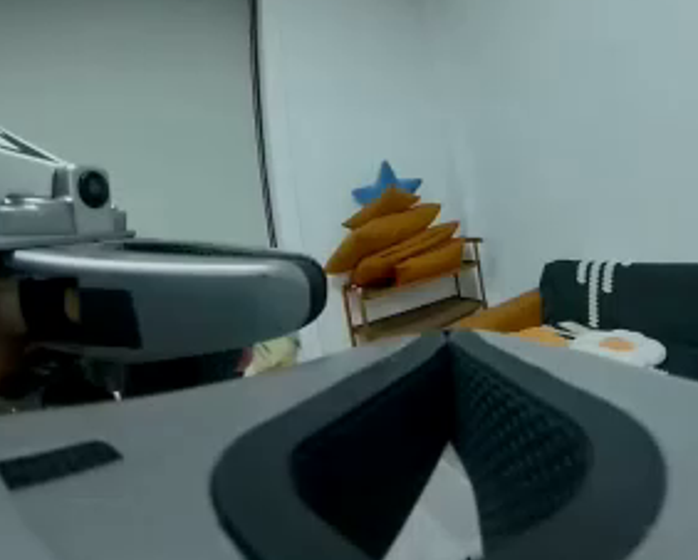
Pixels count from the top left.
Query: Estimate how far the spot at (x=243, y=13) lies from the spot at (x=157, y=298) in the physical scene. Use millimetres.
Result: I'd say 2300 mm.
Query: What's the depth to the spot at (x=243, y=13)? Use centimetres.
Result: 178.9 cm.
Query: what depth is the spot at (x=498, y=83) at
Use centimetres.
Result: Roughly 160.4 cm from the viewpoint.
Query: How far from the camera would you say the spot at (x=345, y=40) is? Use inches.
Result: Estimated at 71.4 in.
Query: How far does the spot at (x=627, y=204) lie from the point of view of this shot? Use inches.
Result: It's 46.8 in away.
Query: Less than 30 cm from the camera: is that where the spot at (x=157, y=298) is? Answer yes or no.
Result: Yes
